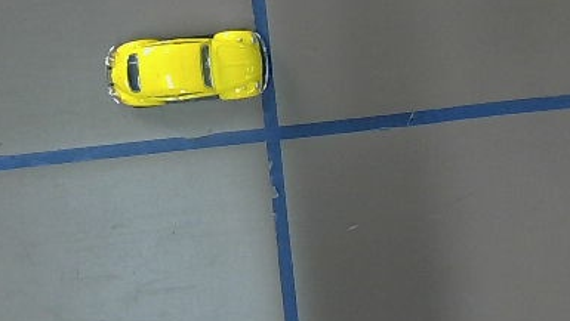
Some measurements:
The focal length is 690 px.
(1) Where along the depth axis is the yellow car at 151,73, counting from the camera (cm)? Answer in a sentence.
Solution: Measured from the camera, the yellow car at 151,73 is 45.9 cm away.
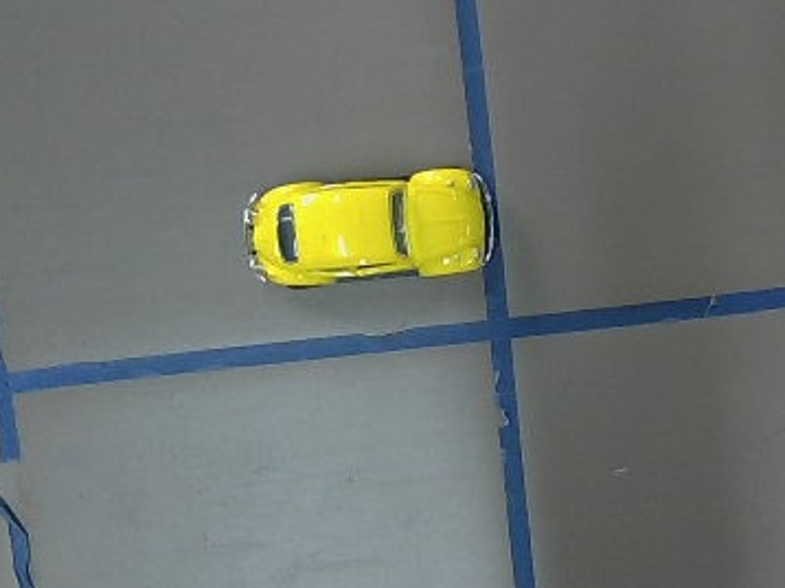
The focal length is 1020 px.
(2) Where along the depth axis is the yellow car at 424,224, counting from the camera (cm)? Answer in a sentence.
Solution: Measured from the camera, the yellow car at 424,224 is 45.1 cm away.
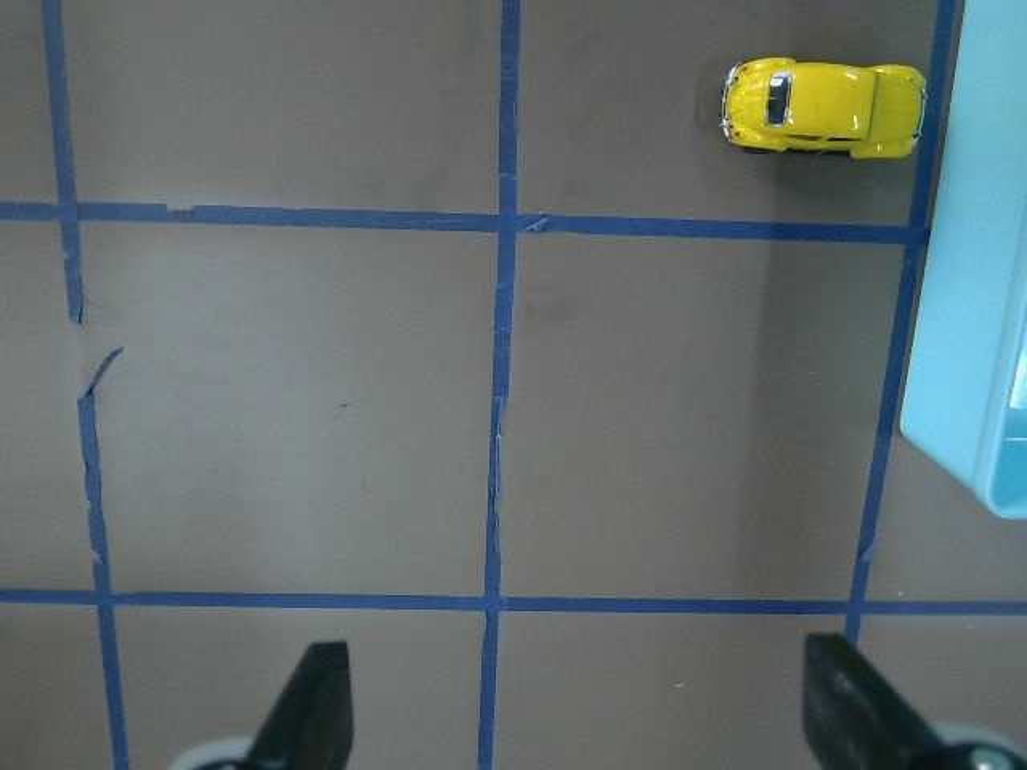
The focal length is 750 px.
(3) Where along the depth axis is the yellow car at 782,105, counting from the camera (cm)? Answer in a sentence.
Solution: Measured from the camera, the yellow car at 782,105 is 39.0 cm away.
